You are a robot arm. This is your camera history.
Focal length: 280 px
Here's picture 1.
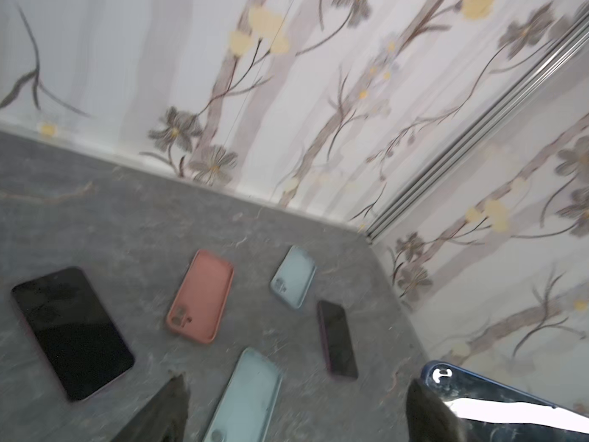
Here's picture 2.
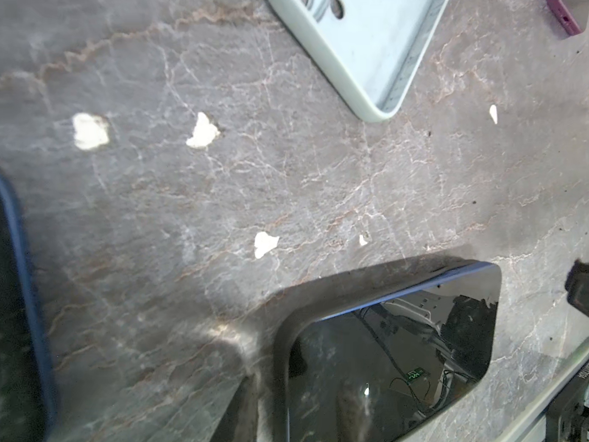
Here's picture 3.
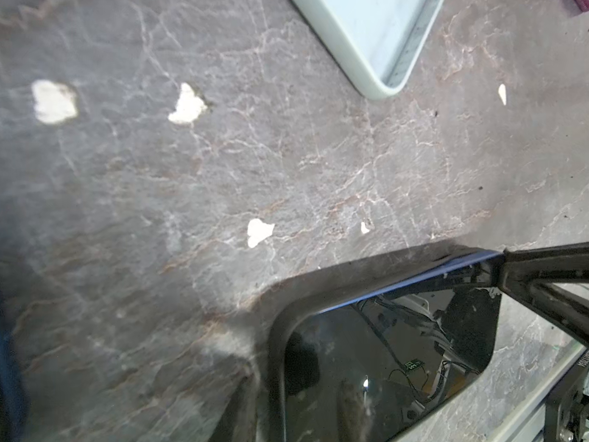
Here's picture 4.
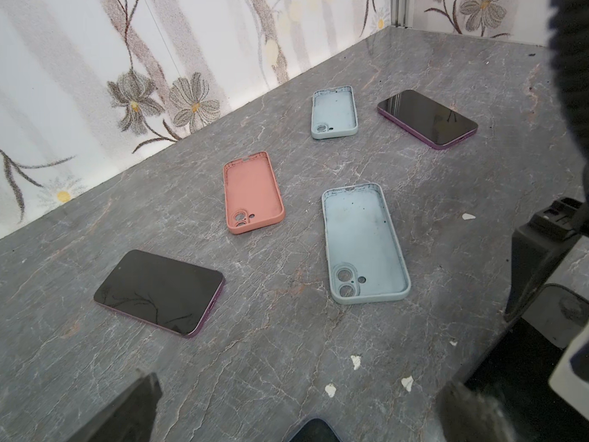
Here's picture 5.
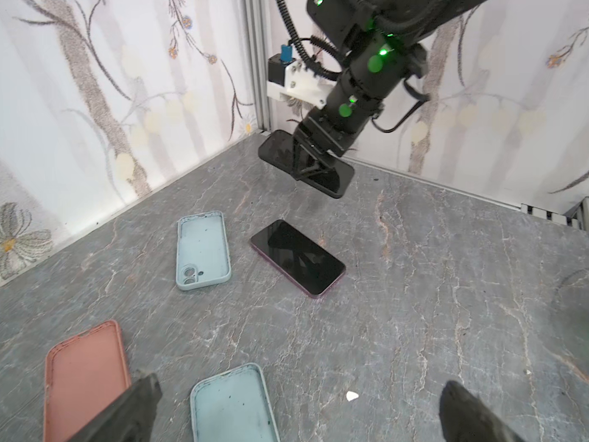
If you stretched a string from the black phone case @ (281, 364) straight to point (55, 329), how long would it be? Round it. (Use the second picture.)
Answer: 3 in.
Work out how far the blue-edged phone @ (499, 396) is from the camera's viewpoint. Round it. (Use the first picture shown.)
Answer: 7 in.
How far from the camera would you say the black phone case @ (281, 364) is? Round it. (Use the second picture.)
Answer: 4 in.
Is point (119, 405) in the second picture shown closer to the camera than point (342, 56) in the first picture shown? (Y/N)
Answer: Y.
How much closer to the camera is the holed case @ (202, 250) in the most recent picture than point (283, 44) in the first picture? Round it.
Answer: 3 in.
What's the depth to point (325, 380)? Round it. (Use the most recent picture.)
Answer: 12 in.
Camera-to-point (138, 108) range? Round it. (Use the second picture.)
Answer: 3 in.
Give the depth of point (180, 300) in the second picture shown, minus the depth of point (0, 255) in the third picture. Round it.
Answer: 1 in.
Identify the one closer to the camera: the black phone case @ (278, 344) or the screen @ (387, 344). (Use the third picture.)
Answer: The black phone case.
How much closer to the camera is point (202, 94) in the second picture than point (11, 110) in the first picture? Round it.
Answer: 15 in.
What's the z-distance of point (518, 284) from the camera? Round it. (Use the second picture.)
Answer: 9 in.
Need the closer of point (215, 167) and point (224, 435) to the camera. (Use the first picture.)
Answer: Point (224, 435).
